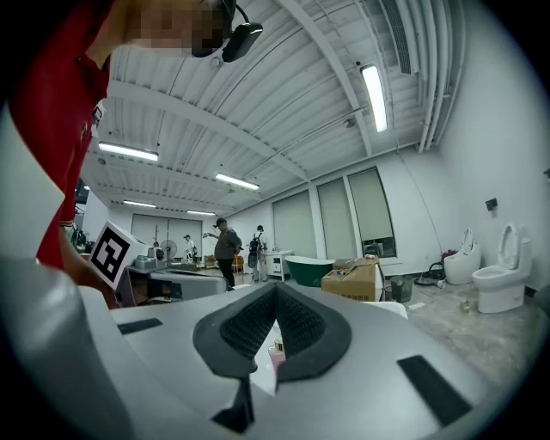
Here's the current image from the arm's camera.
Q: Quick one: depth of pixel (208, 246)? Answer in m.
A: 5.37m
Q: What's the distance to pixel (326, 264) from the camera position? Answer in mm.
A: 2472mm
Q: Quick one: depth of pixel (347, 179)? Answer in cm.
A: 307cm
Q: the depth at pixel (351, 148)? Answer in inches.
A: 99in
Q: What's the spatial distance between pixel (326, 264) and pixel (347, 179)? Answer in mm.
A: 2215mm
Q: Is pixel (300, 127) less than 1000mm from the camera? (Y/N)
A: N
